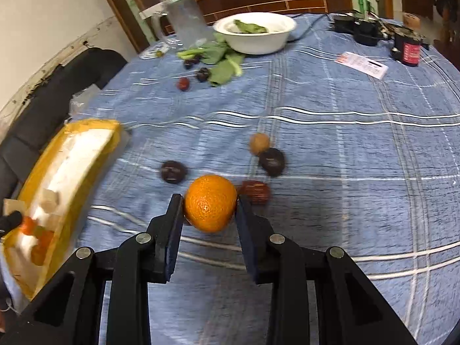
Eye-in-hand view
Which way across the photo must the box seen at 46,164 be dragged so that it reaches the orange seen at 210,203? Answer right or left.
right
Compared to the small tan fruit seen at 259,143, is the box seen at 46,164 more to the left or to the right in this photo?
left
Would you say the small tan fruit seen at 259,143 is closer to the viewer than the orange seen at 210,203, or farther from the viewer?
farther
Horizontal direction for moving the white bowl seen at 256,47 to the box seen at 46,164? (left/right)
left
Assuming the camera doesn't move, which way should the paper slip be pushed sideways so it sits in the horizontal centre of the image?
left
In the photo, does the reddish fruit seen at 256,192 lie right or left of the box seen at 46,164?
right
